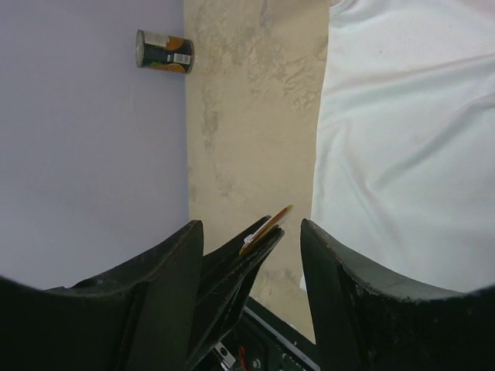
- Which direction and how far sideways to align the fingertips with the fabric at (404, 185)?
- 13 cm to the right
- How far into the scene is the fabric, counting from the camera?
- About 25 cm
